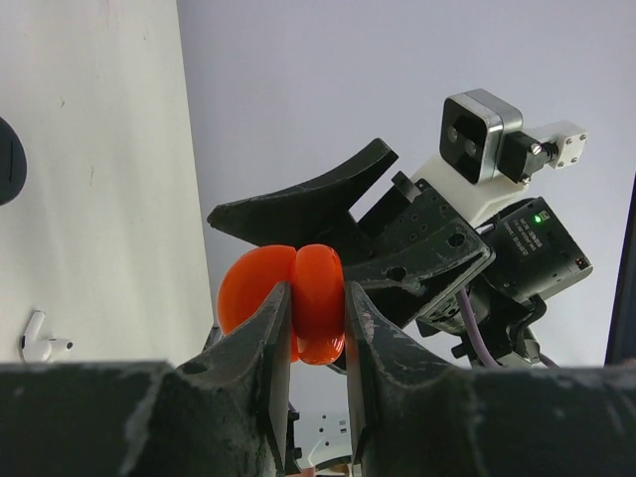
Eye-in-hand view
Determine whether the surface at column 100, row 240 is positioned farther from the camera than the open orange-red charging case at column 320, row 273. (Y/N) Y
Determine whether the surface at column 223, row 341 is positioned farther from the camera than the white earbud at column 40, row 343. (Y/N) N
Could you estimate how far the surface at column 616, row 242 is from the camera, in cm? 84.8 centimeters
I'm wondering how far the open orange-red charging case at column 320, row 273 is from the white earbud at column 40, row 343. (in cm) 20.0 centimeters
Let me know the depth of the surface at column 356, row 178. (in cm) 24.6 centimeters
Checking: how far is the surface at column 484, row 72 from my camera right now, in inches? 29.0 inches
